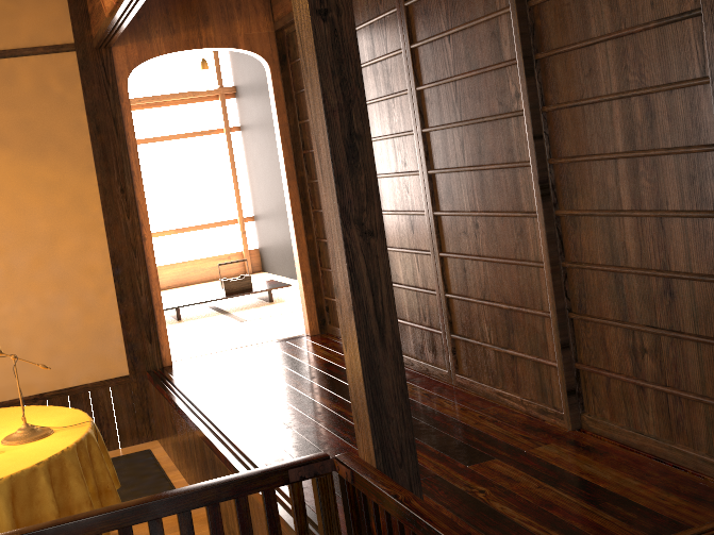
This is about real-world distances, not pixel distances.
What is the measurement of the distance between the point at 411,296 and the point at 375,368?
2658 millimetres

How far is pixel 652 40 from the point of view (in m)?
2.87

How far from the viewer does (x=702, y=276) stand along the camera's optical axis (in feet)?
9.35

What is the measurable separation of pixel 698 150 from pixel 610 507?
1.08 metres

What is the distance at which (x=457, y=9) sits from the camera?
3.84 meters

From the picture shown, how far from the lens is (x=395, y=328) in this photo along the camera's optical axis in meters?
2.17

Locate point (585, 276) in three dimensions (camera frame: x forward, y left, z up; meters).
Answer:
(3.43, -0.82, -0.03)

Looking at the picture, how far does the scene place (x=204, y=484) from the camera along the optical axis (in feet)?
6.57

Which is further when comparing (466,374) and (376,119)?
(376,119)

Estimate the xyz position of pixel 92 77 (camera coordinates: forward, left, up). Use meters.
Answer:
(5.61, 1.60, 1.15)

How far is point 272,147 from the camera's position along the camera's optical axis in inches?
364

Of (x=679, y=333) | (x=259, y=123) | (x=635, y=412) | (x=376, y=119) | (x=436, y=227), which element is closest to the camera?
(x=679, y=333)

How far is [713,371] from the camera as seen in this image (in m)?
2.91

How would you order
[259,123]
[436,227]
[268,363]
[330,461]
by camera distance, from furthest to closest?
1. [259,123]
2. [268,363]
3. [436,227]
4. [330,461]

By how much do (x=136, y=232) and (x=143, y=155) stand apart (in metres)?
8.62

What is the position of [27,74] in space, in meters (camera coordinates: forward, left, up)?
(5.48, 1.96, 1.14)

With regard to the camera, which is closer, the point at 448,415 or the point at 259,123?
the point at 448,415

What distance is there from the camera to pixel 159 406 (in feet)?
18.2

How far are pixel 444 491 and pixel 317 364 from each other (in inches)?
89.1

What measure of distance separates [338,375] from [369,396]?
286cm

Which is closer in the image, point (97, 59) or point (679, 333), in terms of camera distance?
point (679, 333)

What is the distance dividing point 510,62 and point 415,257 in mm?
1390

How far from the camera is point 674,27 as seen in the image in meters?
2.78
